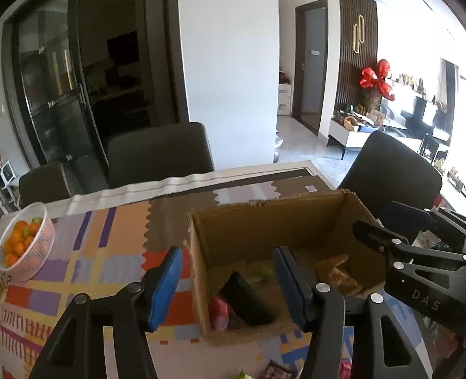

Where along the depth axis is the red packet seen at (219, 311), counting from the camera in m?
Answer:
That's 0.204 m.
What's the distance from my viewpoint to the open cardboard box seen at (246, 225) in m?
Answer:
0.256 m.
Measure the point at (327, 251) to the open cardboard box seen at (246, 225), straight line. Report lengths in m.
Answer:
The distance is about 0.180 m.
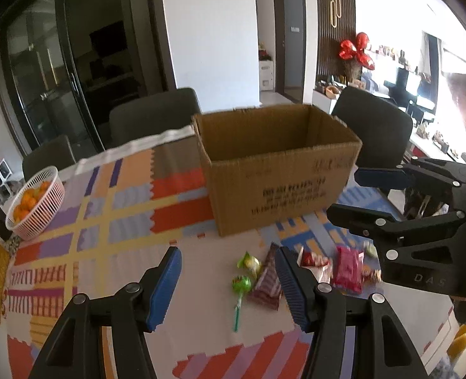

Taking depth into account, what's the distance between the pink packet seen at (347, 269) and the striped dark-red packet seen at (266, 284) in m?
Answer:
Somewhere around 0.126 m.
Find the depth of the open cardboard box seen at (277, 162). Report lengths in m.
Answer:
I'd say 0.223 m.
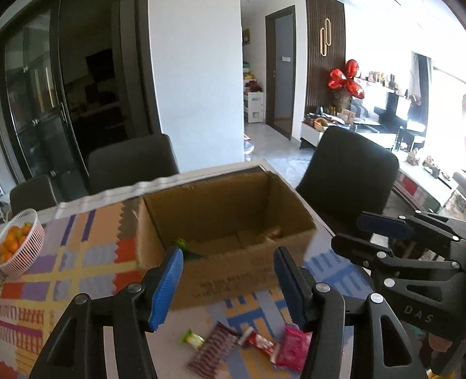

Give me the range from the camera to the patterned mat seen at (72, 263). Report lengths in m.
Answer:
I'd say 0.330 m.
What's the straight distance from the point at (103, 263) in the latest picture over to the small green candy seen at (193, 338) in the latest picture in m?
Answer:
Just about 0.272 m.
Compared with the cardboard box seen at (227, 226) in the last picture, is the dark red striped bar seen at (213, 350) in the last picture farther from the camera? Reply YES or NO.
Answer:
NO
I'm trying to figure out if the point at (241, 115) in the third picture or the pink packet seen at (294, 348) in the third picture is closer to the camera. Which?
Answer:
It's the pink packet seen at (294, 348) in the third picture.
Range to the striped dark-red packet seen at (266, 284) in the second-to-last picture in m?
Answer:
It's about 0.241 m away.
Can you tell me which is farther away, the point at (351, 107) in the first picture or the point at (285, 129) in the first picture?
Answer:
The point at (285, 129) in the first picture is the farther one.
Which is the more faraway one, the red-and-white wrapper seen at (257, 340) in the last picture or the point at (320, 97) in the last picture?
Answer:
Probably the point at (320, 97) in the last picture.
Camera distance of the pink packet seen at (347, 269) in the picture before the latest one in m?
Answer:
It's 0.236 m away.
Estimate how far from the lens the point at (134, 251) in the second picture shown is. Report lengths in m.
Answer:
0.297 m from the camera.
